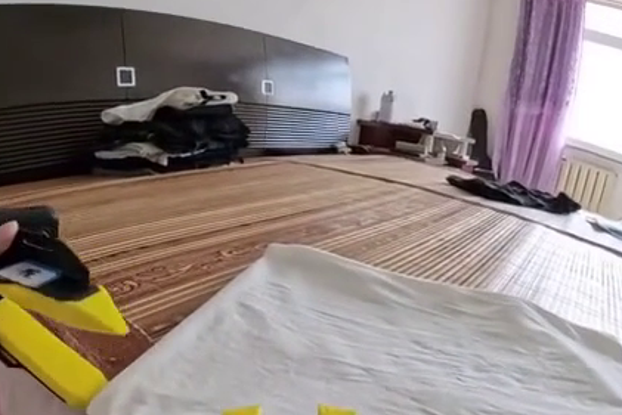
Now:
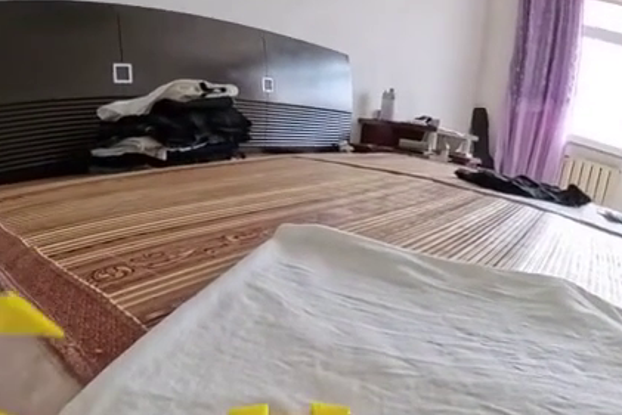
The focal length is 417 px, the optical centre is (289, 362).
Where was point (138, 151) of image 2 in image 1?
[140, 155]
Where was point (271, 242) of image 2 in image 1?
[261, 261]
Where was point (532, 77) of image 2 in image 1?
[532, 80]
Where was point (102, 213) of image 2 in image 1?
[108, 223]
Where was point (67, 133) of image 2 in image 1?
[71, 135]
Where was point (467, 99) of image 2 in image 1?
[467, 101]
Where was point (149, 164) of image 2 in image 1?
[151, 169]
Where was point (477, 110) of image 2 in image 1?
[476, 111]
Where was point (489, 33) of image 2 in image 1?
[490, 35]
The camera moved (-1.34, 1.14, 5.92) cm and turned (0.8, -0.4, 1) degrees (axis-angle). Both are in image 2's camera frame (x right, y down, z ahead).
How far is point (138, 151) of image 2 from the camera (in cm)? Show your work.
In image 1: (140, 155)
Lens distortion: too large to triangulate
Depth ≈ 99.9 cm
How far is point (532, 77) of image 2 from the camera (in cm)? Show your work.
In image 1: (532, 80)
Lens distortion: too large to triangulate
Depth ≈ 287.8 cm
